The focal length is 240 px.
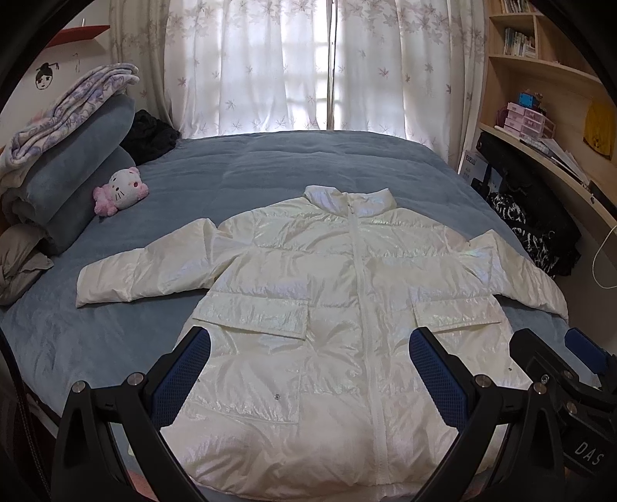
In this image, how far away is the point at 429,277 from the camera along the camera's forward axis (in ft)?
1.33

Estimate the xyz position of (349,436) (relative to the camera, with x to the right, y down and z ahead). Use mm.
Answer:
(46, 191, 208)

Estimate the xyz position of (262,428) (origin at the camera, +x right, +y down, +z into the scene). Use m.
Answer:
(-0.051, 0.188, 0.220)

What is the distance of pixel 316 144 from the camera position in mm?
1004

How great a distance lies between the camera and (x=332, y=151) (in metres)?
0.94

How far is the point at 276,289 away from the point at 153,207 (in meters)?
0.56

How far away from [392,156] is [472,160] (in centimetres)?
65.8

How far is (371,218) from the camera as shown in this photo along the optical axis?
54.0 cm

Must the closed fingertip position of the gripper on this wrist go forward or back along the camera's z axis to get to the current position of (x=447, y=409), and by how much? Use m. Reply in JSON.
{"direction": "back", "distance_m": 0.067}

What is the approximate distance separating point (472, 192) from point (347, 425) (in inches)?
36.01

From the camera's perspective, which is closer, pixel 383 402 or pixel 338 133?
pixel 383 402

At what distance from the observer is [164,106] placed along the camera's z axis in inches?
41.19

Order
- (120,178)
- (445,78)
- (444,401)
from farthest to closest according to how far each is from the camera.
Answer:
(445,78), (120,178), (444,401)

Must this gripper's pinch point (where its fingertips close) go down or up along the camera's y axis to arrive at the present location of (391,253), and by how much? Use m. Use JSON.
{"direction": "up", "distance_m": 0.053}

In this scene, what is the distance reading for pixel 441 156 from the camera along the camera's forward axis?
114.3 centimetres

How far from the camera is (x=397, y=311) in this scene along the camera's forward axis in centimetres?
35.8

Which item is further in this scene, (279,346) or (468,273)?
(468,273)

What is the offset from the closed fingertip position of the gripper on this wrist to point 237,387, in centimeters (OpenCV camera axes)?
(-8.8, 12.2, 12.8)

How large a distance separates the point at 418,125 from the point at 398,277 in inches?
47.48

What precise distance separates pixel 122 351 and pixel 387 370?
43.2 cm

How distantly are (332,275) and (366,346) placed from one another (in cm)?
13.9

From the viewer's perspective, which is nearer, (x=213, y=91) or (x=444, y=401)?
(x=444, y=401)

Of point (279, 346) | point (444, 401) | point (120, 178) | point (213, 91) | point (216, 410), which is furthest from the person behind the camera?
point (213, 91)

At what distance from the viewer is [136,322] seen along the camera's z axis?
0.35 metres

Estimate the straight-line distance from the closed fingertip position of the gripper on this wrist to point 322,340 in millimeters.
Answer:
205

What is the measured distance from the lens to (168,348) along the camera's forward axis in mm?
319

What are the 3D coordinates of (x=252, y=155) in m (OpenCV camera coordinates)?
(-0.227, -0.441, 0.895)
